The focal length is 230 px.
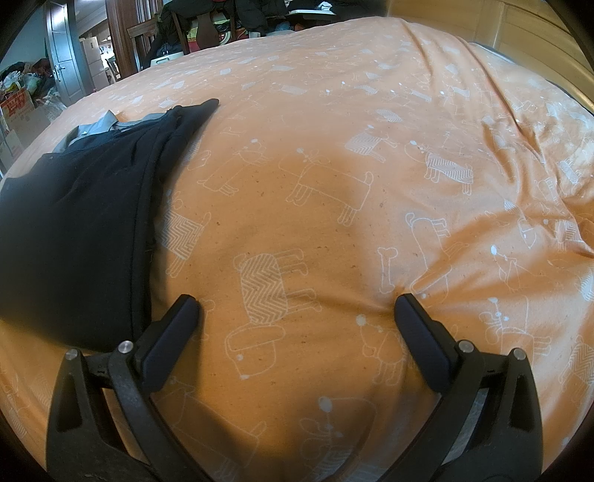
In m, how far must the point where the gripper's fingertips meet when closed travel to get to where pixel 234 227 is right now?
0.054

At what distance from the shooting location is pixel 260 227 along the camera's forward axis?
12.9 centimetres

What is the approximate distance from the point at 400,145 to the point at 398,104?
0.098 meters

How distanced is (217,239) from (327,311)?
0.238 ft

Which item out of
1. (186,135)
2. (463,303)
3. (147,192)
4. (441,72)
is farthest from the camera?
(441,72)

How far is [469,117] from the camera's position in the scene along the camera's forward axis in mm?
210

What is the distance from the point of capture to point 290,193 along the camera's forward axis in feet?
0.469

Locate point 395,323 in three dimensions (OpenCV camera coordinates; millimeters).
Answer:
(50, 45, 97)

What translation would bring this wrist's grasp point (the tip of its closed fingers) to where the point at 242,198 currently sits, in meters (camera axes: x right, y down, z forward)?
(-0.034, -0.059, 0.013)

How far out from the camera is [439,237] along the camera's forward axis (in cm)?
12.0

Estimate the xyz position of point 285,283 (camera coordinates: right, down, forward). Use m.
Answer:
(-0.004, 0.025, 0.110)

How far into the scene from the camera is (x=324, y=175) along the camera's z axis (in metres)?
0.152

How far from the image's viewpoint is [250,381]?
0.277 feet

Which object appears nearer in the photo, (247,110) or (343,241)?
(343,241)

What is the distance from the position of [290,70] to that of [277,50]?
22.1cm

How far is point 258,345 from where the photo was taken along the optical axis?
9.4cm

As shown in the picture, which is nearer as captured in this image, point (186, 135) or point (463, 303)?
point (463, 303)

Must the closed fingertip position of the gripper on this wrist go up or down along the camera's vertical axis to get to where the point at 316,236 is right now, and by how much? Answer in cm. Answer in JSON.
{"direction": "up", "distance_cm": 3.4}

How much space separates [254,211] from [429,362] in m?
0.121

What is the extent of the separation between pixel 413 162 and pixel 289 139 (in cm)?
10.4

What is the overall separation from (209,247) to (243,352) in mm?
61

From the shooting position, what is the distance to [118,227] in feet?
0.367

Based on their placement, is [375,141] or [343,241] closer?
[343,241]

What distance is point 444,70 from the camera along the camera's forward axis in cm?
26.4

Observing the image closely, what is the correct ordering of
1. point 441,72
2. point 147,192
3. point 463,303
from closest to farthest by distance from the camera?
point 463,303
point 147,192
point 441,72

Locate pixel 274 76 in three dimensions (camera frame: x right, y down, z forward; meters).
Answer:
(-0.030, -0.236, 0.283)

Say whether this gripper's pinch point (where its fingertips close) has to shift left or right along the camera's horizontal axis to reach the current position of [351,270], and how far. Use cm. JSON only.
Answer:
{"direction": "right", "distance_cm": 2.8}
